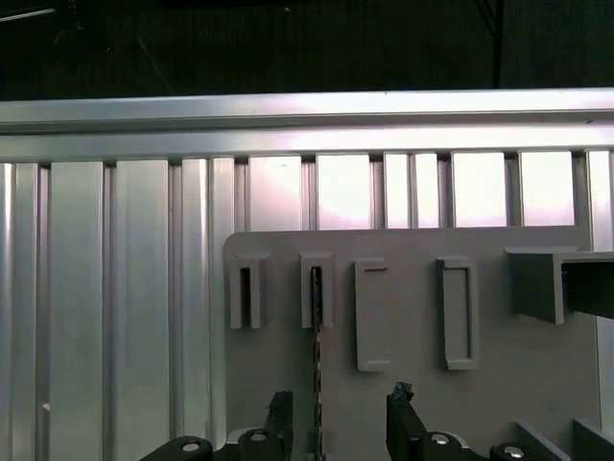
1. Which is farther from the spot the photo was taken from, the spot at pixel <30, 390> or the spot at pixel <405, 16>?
The spot at pixel <405, 16>
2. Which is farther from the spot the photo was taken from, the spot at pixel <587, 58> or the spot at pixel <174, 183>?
The spot at pixel <587, 58>
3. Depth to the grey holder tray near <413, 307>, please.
21.2 cm
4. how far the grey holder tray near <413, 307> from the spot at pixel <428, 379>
4.1 cm
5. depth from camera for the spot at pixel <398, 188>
22.1 cm
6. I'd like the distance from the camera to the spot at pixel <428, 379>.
21.1 cm
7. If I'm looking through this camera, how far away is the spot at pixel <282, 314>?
21.3 cm
